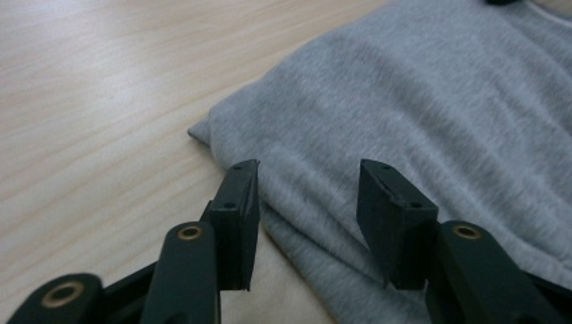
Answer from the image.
- closer to camera: the spot at pixel <528, 72> or the spot at pixel <484, 131>?
= spot at pixel <484, 131>
- Which has more distance from the camera: the spot at pixel <184, 53> or the spot at pixel <418, 222>?
= spot at pixel <184, 53>
- Find out if the spot at pixel <468, 170> is farther than 16 centimetres from the camera
(Y/N)
= N
- Could you check which is nearer to the camera, the spot at pixel <184, 15> or the spot at pixel <564, 189>?
= spot at pixel <564, 189>
- How far is the spot at pixel <484, 131> from the spot at pixel <184, 15> (cm)? Round it. Just the number.
= 20
